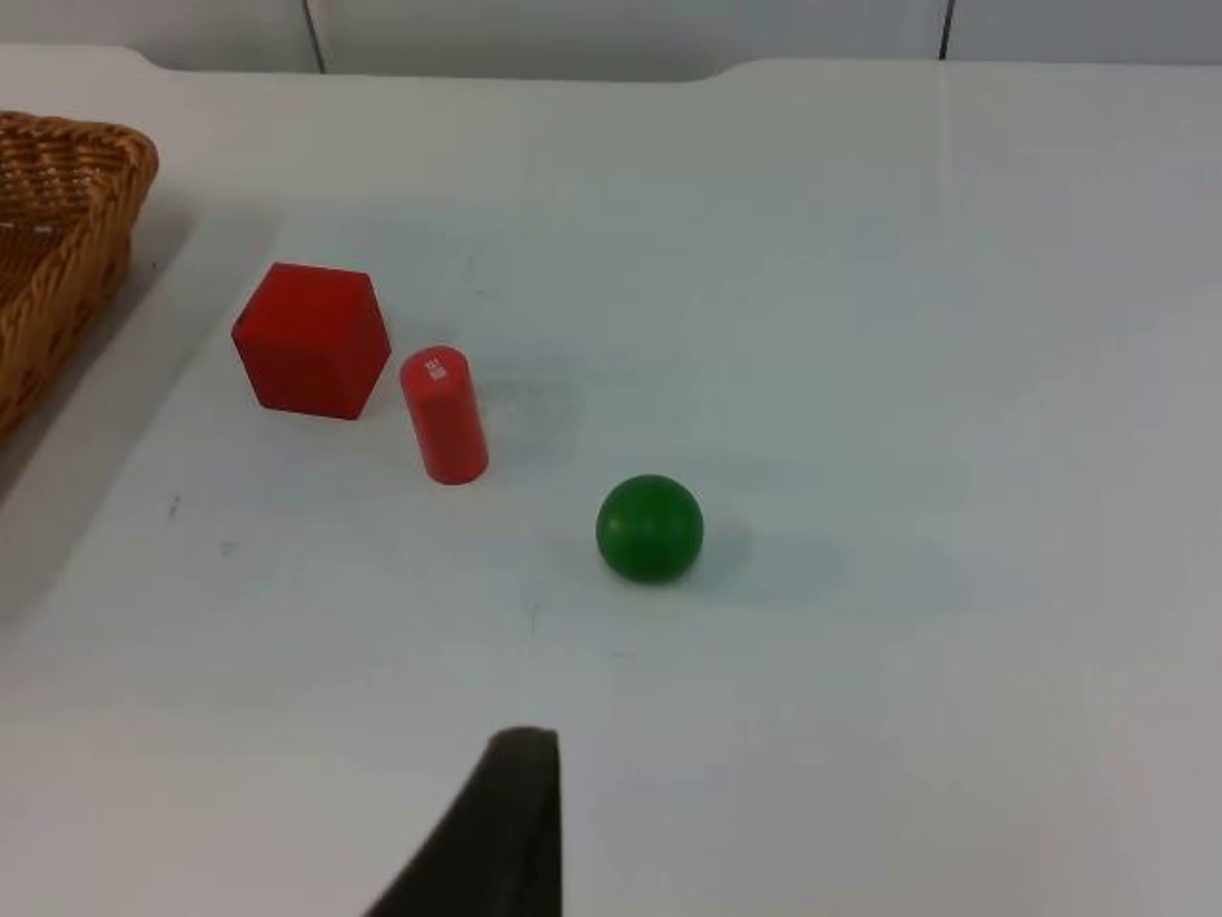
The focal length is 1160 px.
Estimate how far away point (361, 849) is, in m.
0.409
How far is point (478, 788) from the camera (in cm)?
10.1
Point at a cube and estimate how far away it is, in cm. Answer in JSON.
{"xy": [310, 342], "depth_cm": 50.8}
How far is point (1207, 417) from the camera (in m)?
0.525
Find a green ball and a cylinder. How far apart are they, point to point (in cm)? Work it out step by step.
Green ball: at (650, 530), depth ≈ 45.3 cm
Cylinder: at (443, 413), depth ≈ 48.1 cm
Difference across the image ≈ 9.7 cm
Depth difference = 48.1 - 45.3 = 2.8 cm
Distance = sqrt(difference across the image^2 + depth difference^2) = sqrt(9.7^2 + 2.8^2) = 10.1 cm
